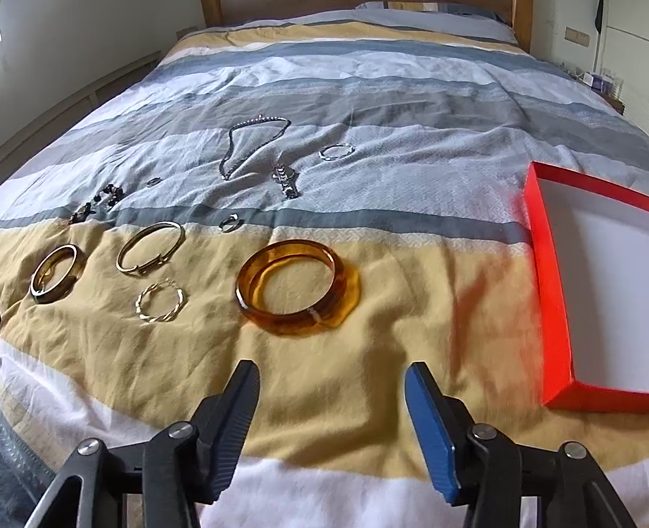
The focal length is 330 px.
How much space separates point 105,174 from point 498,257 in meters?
0.505

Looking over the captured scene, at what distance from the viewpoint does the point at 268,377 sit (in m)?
0.175

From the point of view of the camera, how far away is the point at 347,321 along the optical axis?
195 millimetres

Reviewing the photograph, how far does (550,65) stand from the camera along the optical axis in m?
0.782

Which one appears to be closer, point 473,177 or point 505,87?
point 473,177

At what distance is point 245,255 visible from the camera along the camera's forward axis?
0.815 feet

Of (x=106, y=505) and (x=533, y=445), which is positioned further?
(x=533, y=445)

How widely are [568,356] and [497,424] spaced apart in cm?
5.2

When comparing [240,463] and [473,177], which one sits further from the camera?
[473,177]

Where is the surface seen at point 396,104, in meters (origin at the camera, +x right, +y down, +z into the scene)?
(0.103, -0.234, 0.429)

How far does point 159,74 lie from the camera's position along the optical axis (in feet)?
3.577

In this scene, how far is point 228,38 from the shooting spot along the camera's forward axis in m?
1.219

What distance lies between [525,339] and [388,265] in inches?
4.20

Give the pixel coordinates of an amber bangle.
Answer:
(296, 289)

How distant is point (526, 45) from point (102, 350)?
2.035 metres

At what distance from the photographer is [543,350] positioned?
0.164 metres

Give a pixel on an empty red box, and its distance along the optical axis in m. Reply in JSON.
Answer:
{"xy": [557, 294], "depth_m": 0.154}

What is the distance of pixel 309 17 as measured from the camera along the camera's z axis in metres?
1.227

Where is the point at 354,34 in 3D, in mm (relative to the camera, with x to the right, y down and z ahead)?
(116, -939, 1087)
